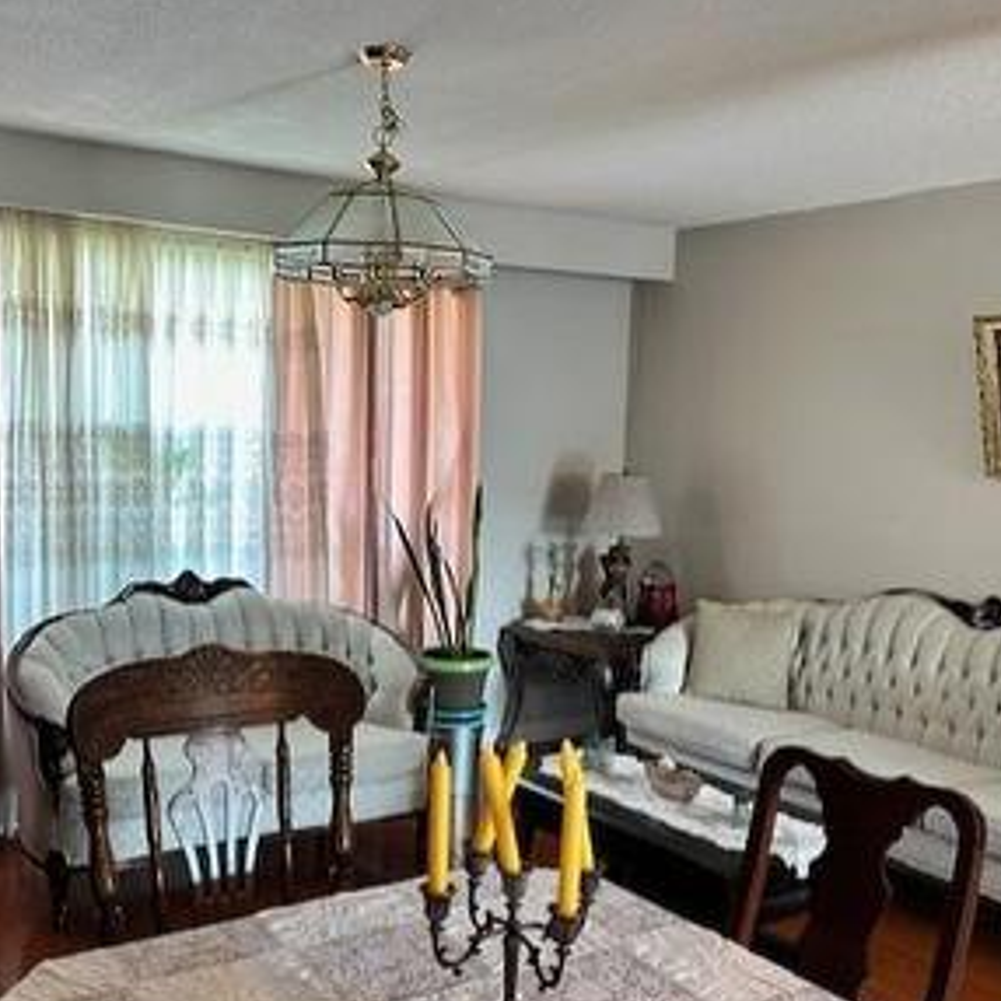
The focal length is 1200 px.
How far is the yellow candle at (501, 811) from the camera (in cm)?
139.9
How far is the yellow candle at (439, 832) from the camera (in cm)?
144.1
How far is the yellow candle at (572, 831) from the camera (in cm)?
139.2
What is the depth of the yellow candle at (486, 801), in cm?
141.6
